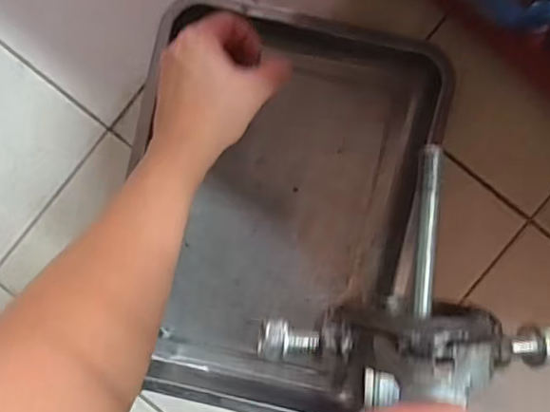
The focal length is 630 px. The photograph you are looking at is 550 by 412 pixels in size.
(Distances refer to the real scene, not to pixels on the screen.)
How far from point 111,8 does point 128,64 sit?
60 mm

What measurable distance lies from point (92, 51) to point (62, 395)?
48.0cm

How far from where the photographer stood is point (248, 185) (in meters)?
0.65

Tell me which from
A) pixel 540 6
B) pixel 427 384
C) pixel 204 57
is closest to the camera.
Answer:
pixel 427 384

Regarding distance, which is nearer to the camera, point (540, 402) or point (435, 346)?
point (435, 346)

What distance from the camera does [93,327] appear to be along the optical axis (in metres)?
0.27

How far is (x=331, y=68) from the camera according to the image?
64.4cm

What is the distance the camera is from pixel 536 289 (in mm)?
686

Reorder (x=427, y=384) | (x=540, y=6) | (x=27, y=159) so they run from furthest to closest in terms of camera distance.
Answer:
(x=27, y=159) > (x=540, y=6) > (x=427, y=384)

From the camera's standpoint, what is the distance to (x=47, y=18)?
636 millimetres

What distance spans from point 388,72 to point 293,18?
110 mm

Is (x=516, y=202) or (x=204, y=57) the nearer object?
(x=204, y=57)

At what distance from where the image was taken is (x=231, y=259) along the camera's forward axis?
2.082 ft

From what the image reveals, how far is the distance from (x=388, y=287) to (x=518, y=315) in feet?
0.53

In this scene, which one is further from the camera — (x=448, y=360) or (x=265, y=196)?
(x=265, y=196)

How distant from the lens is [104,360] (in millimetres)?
270

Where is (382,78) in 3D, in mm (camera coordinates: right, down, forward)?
(107, -129, 650)

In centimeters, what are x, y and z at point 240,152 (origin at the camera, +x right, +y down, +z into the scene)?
(-3.5, -5.5, 64.4)

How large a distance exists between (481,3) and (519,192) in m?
0.23

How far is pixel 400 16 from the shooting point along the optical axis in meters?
0.65

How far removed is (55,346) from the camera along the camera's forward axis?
10.04 inches

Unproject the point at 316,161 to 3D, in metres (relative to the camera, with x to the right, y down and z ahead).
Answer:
(0.042, -0.045, 0.655)

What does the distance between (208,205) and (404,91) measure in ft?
0.75
